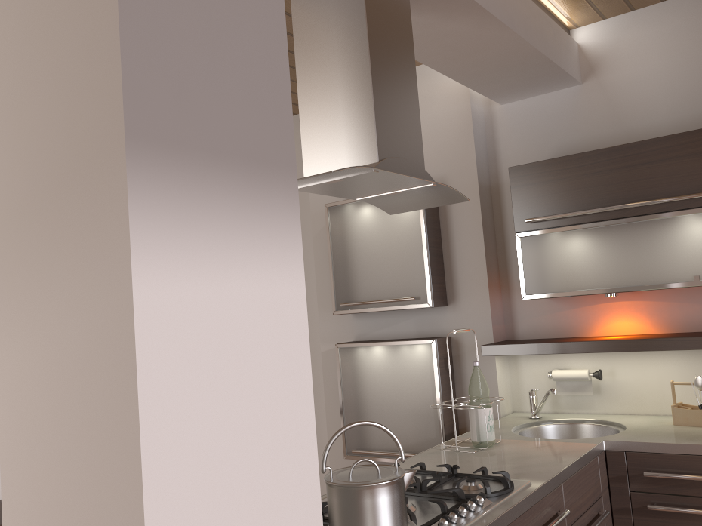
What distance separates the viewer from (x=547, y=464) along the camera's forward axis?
7.28ft

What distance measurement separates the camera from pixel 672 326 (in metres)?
2.89

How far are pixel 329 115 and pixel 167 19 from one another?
2.51ft

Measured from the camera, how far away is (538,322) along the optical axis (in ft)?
10.6

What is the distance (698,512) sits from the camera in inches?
90.4

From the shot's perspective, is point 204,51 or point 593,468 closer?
point 204,51

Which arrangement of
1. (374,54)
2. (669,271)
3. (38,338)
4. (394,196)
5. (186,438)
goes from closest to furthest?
(186,438) < (38,338) < (374,54) < (394,196) < (669,271)

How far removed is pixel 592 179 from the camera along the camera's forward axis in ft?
9.15

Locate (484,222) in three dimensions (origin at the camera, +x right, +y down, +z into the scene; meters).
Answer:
(0.66, -0.20, 3.28)

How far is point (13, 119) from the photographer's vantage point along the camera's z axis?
1185 millimetres

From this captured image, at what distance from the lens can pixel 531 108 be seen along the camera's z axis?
327cm

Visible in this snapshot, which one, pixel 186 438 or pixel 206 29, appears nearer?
pixel 186 438

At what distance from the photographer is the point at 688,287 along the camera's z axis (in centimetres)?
259

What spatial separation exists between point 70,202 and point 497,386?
250cm

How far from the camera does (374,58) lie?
1.76m

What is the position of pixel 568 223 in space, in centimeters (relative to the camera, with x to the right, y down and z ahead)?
(92, -17, 284)

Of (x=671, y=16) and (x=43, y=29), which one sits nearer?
(x=43, y=29)

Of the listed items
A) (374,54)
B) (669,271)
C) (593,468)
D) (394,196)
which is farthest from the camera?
(669,271)

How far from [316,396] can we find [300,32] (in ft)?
8.46

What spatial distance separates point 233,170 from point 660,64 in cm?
246

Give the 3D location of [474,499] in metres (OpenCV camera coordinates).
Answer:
(0.32, 0.61, 1.74)

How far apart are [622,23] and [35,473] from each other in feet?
9.73

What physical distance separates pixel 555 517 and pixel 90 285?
1606 mm
